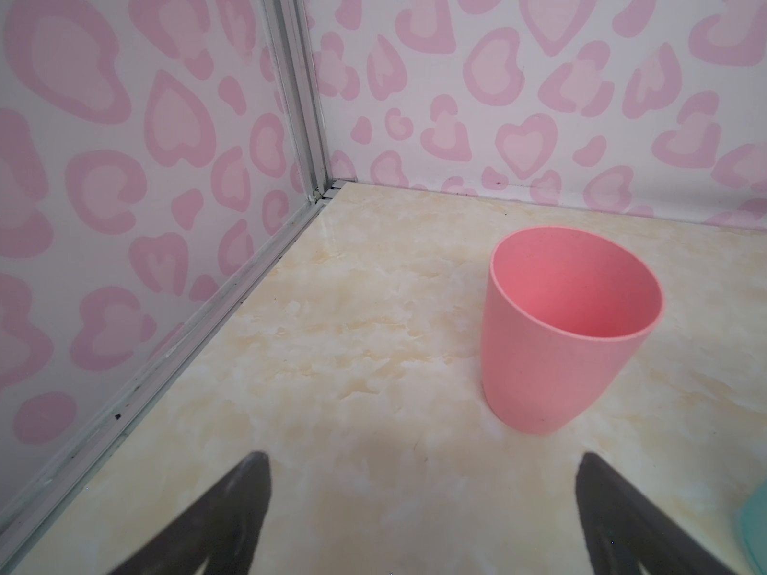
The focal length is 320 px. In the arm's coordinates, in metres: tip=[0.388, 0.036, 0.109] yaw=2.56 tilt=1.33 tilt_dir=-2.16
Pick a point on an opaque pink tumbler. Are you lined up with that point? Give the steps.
Opaque pink tumbler: pixel (573, 310)
Spot straight below the gripper: (413, 564)
Offset right in the picture ≈ 0.101 m
Offset up in the picture ≈ 0.107 m
Picture right, in the arm's axes = (cos(yaw), sin(yaw)) = (cos(2.56), sin(2.56)) = (-0.836, 0.549)
Picture up, in the arm's axes = (-sin(yaw), cos(yaw)) = (-0.549, -0.836)
Move = offset right · picture right + offset up · picture up = 0.101 · (-0.836, 0.549) + 0.107 · (-0.549, -0.836) = (-0.143, -0.034) m
Target = tip + move = (0.388, 0.036) + (-0.143, -0.034) = (0.245, 0.002) m
Distance to move = √((-0.143)² + (-0.034)²) = 0.147 m
Lined up (within 0.02 m)? 0.147 ≥ 0.02, so no
